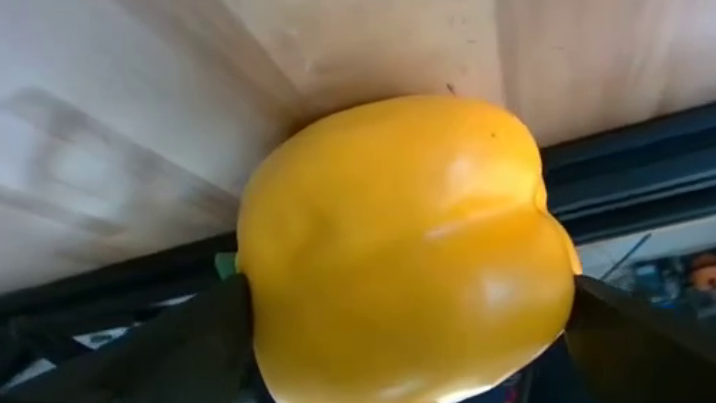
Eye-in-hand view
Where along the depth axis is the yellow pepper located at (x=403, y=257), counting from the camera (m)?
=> 0.086m
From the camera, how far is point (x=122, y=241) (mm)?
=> 168mm
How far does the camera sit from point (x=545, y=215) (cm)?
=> 9.5cm
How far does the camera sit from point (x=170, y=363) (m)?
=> 0.070m
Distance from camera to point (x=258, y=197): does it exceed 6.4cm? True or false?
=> true
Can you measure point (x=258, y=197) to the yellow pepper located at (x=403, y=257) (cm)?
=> 3.3cm
